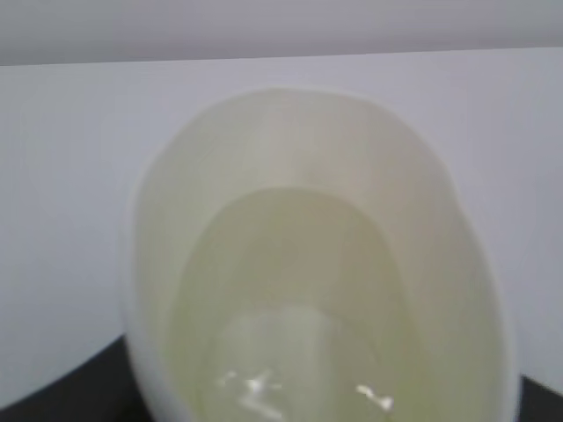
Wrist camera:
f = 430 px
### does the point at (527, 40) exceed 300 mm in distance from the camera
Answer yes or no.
yes

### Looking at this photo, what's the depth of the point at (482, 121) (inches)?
10.5 in

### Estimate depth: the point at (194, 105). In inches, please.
11.0 in

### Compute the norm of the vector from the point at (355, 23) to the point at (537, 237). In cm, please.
23.5 cm

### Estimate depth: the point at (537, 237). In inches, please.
7.5 in

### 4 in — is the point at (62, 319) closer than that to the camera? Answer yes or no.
no

